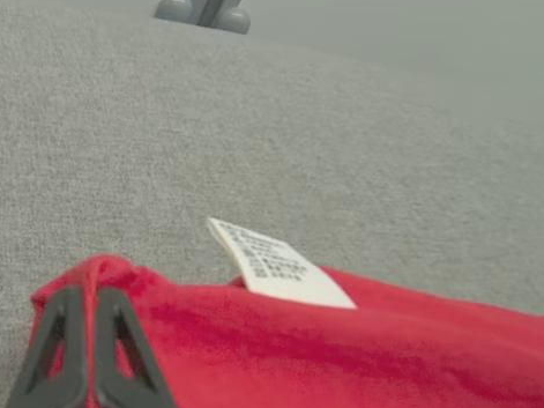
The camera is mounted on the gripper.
Can you tell me whether the spot at x=300, y=36 or the spot at x=117, y=91 is closer to the camera? Answer in a sentence.
Answer: In this photo, of the spot at x=300, y=36 and the spot at x=117, y=91, the one closer to the camera is the spot at x=117, y=91.
what is distance of the spot at x=468, y=93 to the camera
Answer in a sentence.
Answer: The spot at x=468, y=93 appears at a camera distance of 42.4 cm.
Say which is nearer to the lens: the spot at x=474, y=385 or the spot at x=75, y=23. Answer in a sentence.
Answer: The spot at x=474, y=385 and the spot at x=75, y=23 differ in depth, and the closer of them is the spot at x=474, y=385.
Say the depth of the spot at x=411, y=207. Tell me briefly.
Answer: The spot at x=411, y=207 sits 26.8 cm from the camera.
need distance the spot at x=411, y=207 to the spot at x=300, y=36
Answer in a sentence.
Answer: As the crow flies, the spot at x=411, y=207 to the spot at x=300, y=36 is 52.0 cm.
Say the depth of the spot at x=95, y=116. Answer in a sentence.
Answer: The range from the camera to the spot at x=95, y=116 is 22.1 cm.
Between the spot at x=117, y=91 and the spot at x=75, y=23, what's the distance? Answer in a sentence.
Answer: The segment joining the spot at x=117, y=91 and the spot at x=75, y=23 has a length of 6.1 cm.
